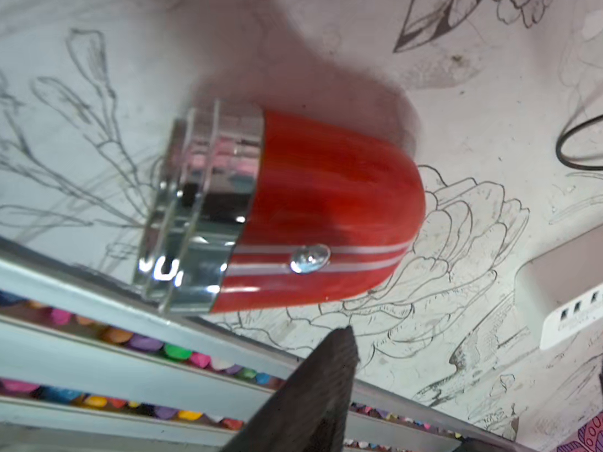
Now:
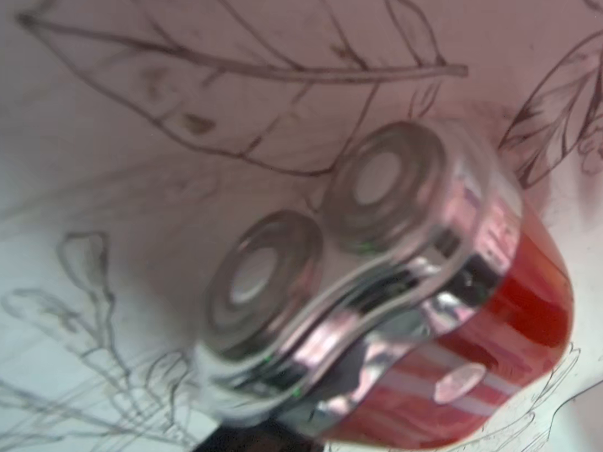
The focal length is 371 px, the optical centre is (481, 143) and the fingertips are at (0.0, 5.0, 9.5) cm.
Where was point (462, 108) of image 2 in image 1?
out of view
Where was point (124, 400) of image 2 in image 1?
[136, 195]
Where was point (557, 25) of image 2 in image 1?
out of view
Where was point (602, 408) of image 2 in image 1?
[557, 273]
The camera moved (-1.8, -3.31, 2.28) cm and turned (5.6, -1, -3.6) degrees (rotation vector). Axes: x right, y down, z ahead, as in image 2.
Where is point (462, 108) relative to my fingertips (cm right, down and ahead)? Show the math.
Match in image 1: out of view, so can't triangulate
Depth by eye ≈ 7.7 cm
Right of the camera = (x − centre x) × depth ÷ focal length = (462 − 481) × 7.7 ÷ 371 = -0.4 cm
Down from the camera = (y − centre y) × depth ÷ focal length = (108 − 143) × 7.7 ÷ 371 = -0.7 cm
Offset = (right, down, depth) − fingertips = (-0.4, -0.7, 7.7) − (0.0, 5.0, 9.5) = (-0.4, -5.7, -1.8) cm
Would the fingertips close on that exact spot? no
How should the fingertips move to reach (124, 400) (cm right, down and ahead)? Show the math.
Match in image 1: (136, 195)
Lens distortion: small
Corrected for the turn = (136, 195) rotated by (-5.6, 1, 3.6) degrees = (139, 210)
Shift in y = 210 − 400 = -190 px
Pixels from centre = 210 − 143 = 67 px
Depth = (focal length × move down − pixels from centre × move ahead) ÷ shift = (371 × (-3.31) − 67 × 2.28) ÷ (-190) = (-1228.01 − 152.76) ÷ (-190) = -1380.77 ÷ (-190) = 7.3 cm
Right of the camera ≈ -7.0 cm
Down from the camera ≈ 4.7 cm
Offset = (right, down, depth) − fingertips = (-7.0, 4.7, 7.3) − (0.0, 5.0, 9.5) = (-7.0, -0.3, -2.2) cm
Would the fingertips close on that exact spot? no
